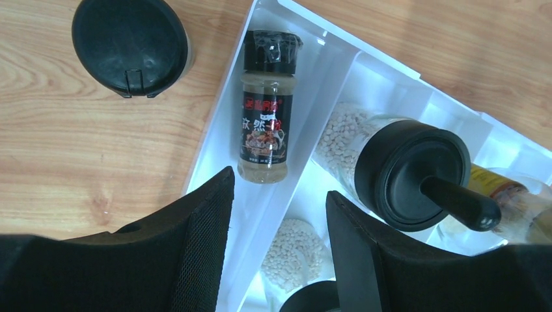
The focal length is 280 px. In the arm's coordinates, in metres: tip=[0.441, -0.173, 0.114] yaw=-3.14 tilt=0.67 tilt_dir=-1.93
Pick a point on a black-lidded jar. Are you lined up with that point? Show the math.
Black-lidded jar: pixel (273, 47)
Going straight down, the gripper lands at: (258, 163)
Offset right in the image ≈ 0.008 m
Offset up in the image ≈ 0.079 m
Image right, in the arm's axes = (cos(yaw), sin(yaw)) = (cos(-3.14), sin(-3.14)) = (-1.000, -0.002)
Image up, in the arm's axes = (-sin(yaw), cos(yaw)) = (0.002, -1.000)
Move = offset right × image right + offset up × image up = 0.008 × (-1.000, -0.002) + 0.079 × (0.002, -1.000) = (-0.008, -0.079) m
Goal = tip + move = (0.441, -0.173) + (-0.008, -0.079) = (0.433, -0.252) m
Length of the move = √((-0.008)² + (-0.079)²) = 0.079 m
Lined up (within 0.02 m)? 0.079 ≥ 0.02, so no
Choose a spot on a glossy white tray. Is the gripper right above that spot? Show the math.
Glossy white tray: pixel (347, 71)
Going straight down, the gripper lands at: (258, 163)
Offset right in the image ≈ 0.063 m
Offset up in the image ≈ 0.066 m
Image right, in the arm's axes = (cos(yaw), sin(yaw)) = (cos(-3.14), sin(-3.14)) = (-1.000, -0.002)
Image up, in the arm's axes = (-sin(yaw), cos(yaw)) = (0.002, -1.000)
Move = offset right × image right + offset up × image up = 0.063 × (-1.000, -0.002) + 0.066 × (0.002, -1.000) = (-0.063, -0.066) m
Goal = tip + move = (0.441, -0.173) + (-0.063, -0.066) = (0.378, -0.239) m
Length of the move = √((-0.063)² + (-0.066)²) = 0.091 m
Lined up (within 0.02 m)? 0.091 ≥ 0.02, so no
